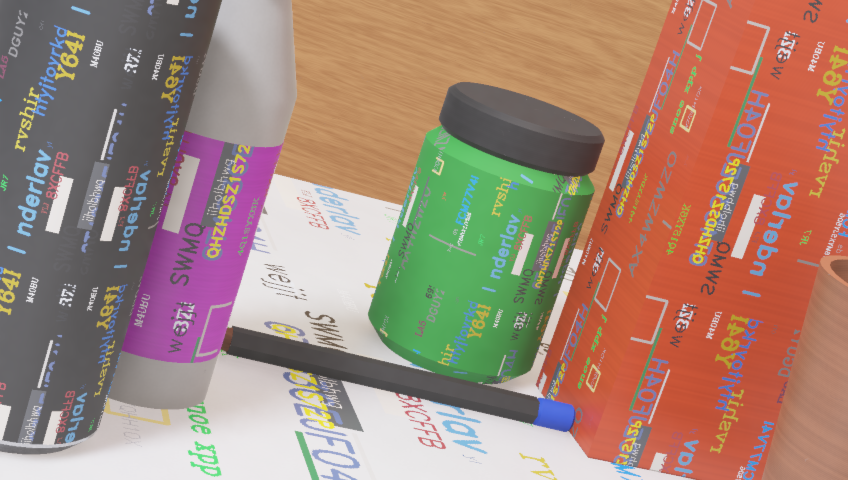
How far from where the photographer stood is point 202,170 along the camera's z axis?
0.481 metres

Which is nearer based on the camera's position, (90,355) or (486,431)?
(90,355)

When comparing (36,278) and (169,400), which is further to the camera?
(169,400)

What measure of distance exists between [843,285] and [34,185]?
0.226 meters

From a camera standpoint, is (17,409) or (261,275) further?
(261,275)

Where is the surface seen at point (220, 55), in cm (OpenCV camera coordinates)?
(-5.6, -5.0, 47.6)

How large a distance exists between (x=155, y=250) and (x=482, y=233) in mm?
140

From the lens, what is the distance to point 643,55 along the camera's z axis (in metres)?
3.187

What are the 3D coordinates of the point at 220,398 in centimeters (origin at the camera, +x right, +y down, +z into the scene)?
(-6.1, 4.8, 52.5)

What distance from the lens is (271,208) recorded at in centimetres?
74.7

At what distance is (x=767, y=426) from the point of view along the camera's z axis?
58.7 centimetres

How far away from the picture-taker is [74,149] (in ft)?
1.374

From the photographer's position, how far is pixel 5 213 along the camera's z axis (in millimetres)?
424

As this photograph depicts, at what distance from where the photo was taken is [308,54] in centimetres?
327.1

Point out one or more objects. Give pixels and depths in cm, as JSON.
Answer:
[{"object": "pencil", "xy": [397, 378], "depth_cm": 57.2}]

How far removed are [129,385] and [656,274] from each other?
17.3cm

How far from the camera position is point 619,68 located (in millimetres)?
3198

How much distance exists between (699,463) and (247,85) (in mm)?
213
